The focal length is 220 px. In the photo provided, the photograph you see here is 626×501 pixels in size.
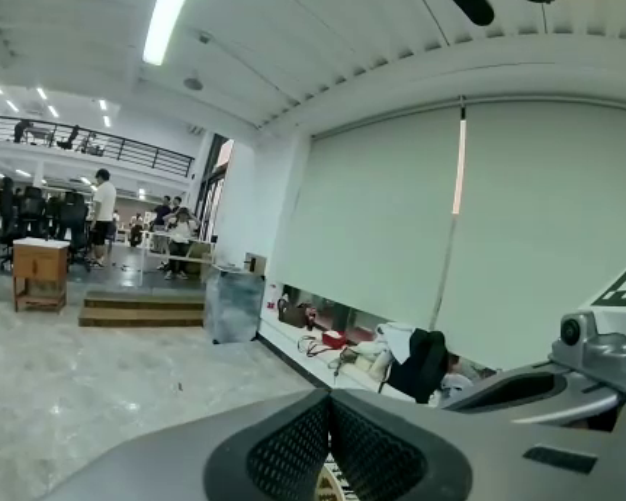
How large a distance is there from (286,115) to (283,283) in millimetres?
2126

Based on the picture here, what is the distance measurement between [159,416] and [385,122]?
2.884m

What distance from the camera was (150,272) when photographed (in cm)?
345.2

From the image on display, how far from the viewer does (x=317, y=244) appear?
2242 millimetres

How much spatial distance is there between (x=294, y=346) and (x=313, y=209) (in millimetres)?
1431

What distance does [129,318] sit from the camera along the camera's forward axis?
1920 mm

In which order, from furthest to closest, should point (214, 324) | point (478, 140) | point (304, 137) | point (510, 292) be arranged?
point (304, 137) → point (214, 324) → point (478, 140) → point (510, 292)

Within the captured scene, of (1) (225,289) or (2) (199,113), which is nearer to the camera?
(1) (225,289)

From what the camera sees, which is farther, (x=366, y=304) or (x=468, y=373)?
(x=366, y=304)

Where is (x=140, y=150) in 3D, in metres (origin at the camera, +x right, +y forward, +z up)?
(-4.135, 4.415, 2.528)

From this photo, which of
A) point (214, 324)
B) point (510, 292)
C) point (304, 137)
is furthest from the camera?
point (304, 137)

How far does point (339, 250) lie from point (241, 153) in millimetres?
2881

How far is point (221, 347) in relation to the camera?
2.043 metres

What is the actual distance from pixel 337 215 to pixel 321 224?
207 mm

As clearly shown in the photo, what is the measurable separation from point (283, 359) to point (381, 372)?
113.1 cm

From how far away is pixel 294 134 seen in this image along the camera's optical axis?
103.30 inches

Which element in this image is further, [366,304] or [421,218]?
[366,304]

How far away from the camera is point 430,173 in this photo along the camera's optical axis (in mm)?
1530

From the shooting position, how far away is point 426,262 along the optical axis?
1456mm

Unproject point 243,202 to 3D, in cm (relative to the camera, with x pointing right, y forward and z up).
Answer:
(-105.7, 328.4, 74.2)

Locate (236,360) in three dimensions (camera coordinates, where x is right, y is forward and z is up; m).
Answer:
(-0.745, 1.853, -1.029)

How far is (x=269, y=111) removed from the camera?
2739mm

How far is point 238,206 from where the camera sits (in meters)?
3.373
